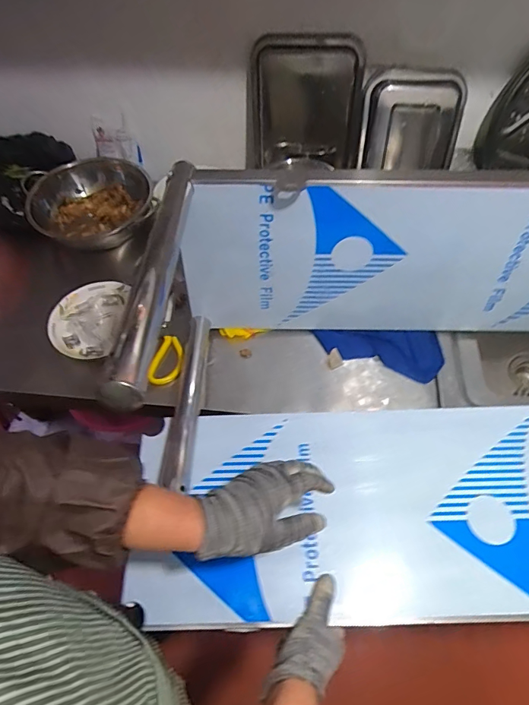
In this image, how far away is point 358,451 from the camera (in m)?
0.645

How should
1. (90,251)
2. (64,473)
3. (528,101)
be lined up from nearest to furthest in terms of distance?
1. (64,473)
2. (528,101)
3. (90,251)

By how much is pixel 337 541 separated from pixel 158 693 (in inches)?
10.67

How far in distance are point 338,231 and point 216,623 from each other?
55.4 cm

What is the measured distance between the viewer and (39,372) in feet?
2.526

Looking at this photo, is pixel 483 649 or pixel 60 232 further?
pixel 483 649

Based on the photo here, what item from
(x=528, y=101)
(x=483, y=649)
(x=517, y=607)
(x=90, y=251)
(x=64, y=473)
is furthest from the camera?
(x=483, y=649)

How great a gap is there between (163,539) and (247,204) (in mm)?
447

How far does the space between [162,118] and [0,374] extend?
0.681 metres

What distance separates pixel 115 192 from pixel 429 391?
88.0 centimetres

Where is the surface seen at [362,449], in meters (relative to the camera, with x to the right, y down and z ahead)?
(0.146, 0.144, 0.646)

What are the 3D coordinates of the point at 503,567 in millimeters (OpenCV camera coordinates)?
(310, 278, 563)

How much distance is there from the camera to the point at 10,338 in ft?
2.723

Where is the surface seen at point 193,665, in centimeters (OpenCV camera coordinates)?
(-19.9, 87.8, 121.6)

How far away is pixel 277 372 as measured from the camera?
775 mm

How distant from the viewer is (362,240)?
65.9 cm

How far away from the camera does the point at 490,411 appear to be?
0.669 meters

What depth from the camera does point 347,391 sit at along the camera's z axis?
0.742 meters

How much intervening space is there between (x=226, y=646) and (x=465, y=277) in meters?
1.176

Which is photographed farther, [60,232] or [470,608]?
[60,232]

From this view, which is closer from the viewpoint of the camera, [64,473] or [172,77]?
[64,473]

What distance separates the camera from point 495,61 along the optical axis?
813 mm

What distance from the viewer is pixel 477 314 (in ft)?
2.517
